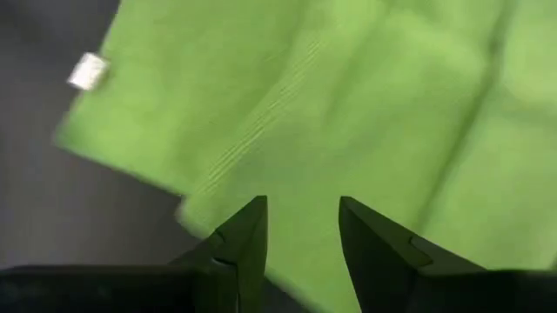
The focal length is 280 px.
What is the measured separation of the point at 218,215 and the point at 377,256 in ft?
0.35

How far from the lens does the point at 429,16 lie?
14.6 cm

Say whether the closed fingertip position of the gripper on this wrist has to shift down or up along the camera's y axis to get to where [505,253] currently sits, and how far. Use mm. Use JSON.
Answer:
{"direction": "down", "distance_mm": 26}

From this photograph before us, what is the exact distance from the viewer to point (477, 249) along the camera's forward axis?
13.4 centimetres

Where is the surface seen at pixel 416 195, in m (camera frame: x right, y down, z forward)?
(0.069, 0.019, 0.140)

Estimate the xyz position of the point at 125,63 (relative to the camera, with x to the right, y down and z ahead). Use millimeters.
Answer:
(-100, -62, 181)

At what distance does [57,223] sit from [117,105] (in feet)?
0.29

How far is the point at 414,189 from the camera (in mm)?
141

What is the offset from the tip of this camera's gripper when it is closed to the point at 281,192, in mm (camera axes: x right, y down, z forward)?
(-9, 0, 45)

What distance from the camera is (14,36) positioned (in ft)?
0.66

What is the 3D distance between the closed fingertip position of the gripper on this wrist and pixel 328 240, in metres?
0.05

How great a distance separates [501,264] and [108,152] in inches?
8.93

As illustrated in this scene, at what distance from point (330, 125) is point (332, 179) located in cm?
2.9

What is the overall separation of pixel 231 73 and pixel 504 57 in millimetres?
141

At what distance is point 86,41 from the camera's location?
189 mm

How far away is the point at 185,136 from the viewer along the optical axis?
169 mm

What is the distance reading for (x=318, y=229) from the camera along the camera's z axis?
0.15 meters

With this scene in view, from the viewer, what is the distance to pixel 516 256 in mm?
130

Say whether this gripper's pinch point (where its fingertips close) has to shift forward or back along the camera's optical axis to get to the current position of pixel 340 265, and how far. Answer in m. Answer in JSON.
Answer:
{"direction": "forward", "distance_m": 0.036}

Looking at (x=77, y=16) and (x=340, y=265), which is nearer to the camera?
(x=340, y=265)

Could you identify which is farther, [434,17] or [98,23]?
[98,23]

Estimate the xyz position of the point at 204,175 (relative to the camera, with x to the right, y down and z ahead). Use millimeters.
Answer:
(-44, 10, 165)

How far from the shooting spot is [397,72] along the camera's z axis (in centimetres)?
14.6

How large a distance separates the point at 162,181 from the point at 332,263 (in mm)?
109

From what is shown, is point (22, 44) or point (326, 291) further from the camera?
point (22, 44)
